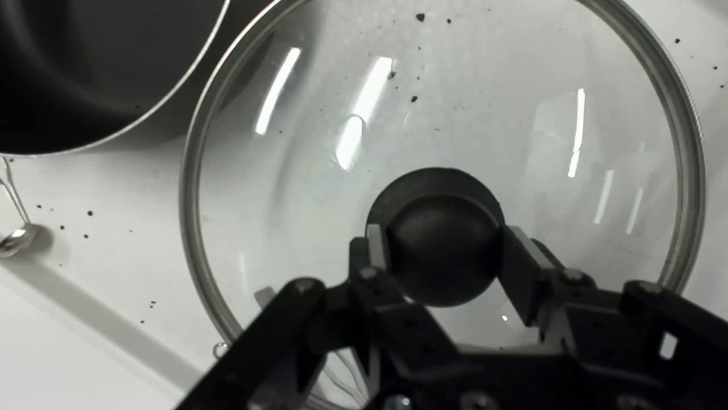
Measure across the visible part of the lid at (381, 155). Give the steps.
Actual size: about 25.0 cm
Endpoints: (182, 178), (696, 121)
Size in the image = sqrt((696 - 182)^2 + (178 - 121)^2) = 517 px
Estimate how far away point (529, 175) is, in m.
0.296
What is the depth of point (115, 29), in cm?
30.9
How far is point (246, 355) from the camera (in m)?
0.092
